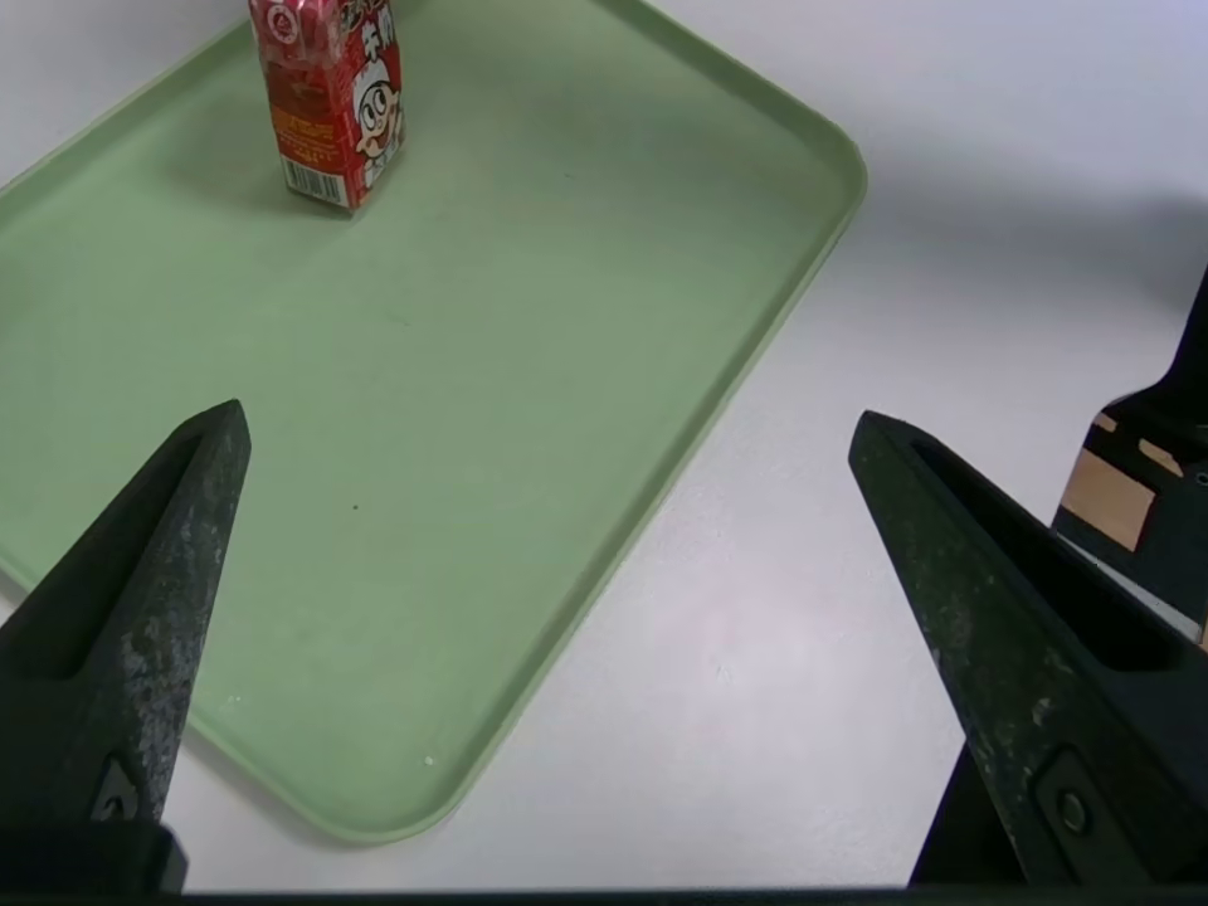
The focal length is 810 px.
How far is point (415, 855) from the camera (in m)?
0.25
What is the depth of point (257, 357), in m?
0.31
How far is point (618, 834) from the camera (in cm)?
26.3
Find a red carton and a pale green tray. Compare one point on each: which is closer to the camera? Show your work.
Red carton: pixel (327, 42), depth ≈ 26.9 cm
Pale green tray: pixel (485, 344), depth ≈ 32.6 cm
Comparison: 26.9 < 32.6
Closer to the camera: red carton
